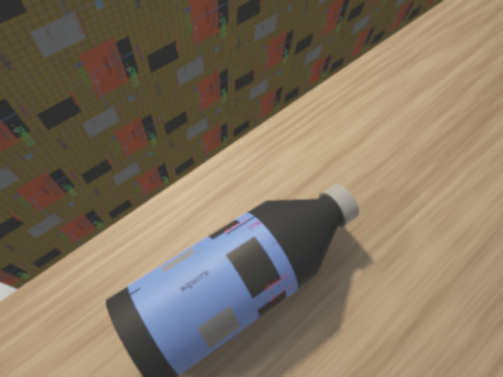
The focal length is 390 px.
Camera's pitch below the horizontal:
64°
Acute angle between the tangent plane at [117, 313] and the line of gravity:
64°
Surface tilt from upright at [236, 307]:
48°
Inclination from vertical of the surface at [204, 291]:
83°
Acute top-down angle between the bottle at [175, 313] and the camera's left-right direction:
35°
